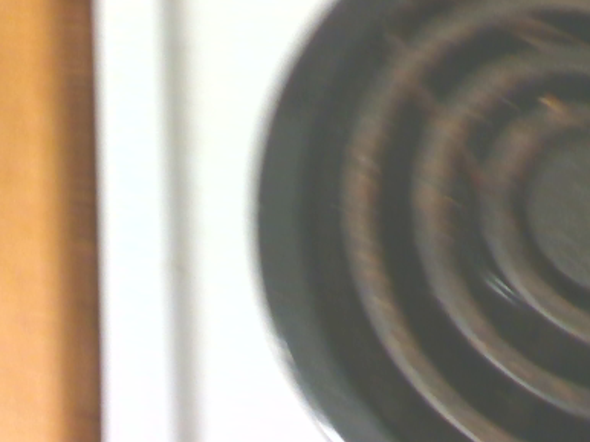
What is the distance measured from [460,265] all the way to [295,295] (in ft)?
0.138

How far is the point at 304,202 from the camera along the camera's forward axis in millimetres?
242

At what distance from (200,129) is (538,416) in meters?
0.114

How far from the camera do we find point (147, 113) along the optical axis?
0.256m

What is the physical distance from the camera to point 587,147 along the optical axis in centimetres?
24.1

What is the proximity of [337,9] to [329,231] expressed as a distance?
0.196 ft

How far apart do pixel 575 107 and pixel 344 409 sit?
0.096m

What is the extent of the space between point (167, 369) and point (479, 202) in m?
0.094

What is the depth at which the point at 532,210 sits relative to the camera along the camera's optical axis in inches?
9.41

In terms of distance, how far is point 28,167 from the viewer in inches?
9.97

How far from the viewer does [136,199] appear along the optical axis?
0.836 ft

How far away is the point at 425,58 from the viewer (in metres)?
0.242

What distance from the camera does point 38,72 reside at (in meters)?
0.255

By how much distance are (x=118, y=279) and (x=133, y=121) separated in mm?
44

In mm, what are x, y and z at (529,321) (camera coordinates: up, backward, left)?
(-25, -237, -58)

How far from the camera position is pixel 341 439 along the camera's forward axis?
9.41 inches

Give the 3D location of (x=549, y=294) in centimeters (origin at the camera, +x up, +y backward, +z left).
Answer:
(-1.8, -23.6, -6.2)

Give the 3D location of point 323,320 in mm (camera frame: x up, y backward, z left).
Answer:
(-25, -240, -7)
